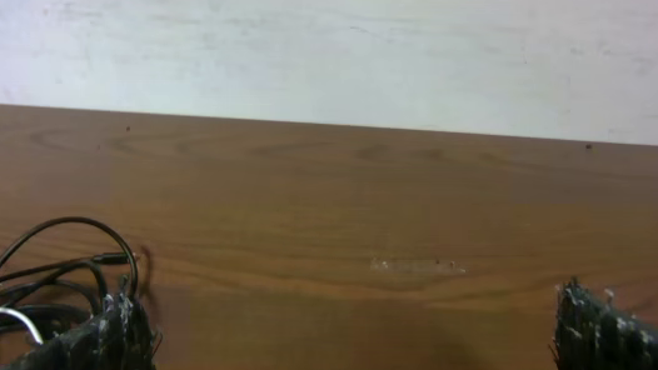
Could you estimate how far the white wall at x=350, y=39 is from the camera, in centimeters?
55.4
Determine whether the spot at pixel x=385, y=238 is positioned at a distance of less than 77 cm from the camera. Yes or no?
Yes
Would the spot at pixel x=607, y=74 be farther from the viewpoint than the spot at pixel x=116, y=330? Yes or no?
Yes
What's the z-distance of the spot at pixel x=101, y=113 from the camera, in centimeters?
63.4
Does the spot at pixel x=603, y=211 fall at a range of less than 100 cm from the camera? Yes or no?
Yes
